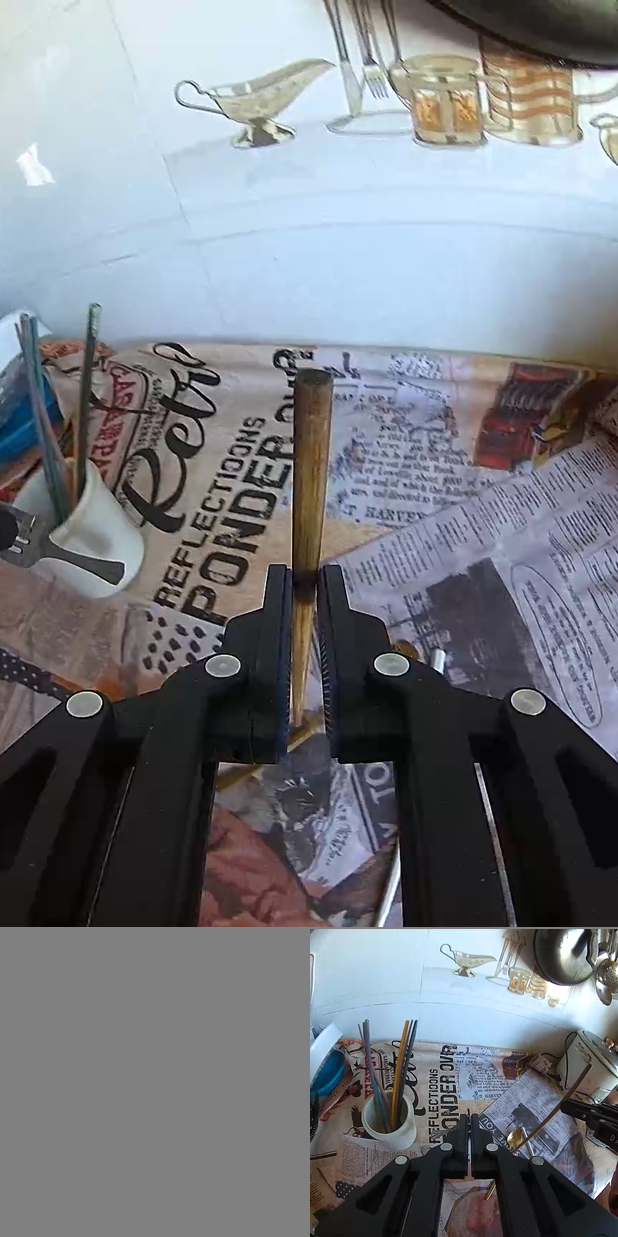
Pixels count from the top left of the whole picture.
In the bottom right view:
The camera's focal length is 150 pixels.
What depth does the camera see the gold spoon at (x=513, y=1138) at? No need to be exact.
It's about 305 millimetres away.
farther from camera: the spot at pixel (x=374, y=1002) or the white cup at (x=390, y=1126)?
Probably the spot at pixel (x=374, y=1002).
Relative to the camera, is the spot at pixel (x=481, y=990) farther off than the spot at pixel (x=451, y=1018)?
no
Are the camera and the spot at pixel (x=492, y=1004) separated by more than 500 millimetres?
no
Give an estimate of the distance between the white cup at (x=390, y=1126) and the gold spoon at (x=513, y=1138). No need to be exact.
They're about 263 millimetres apart.
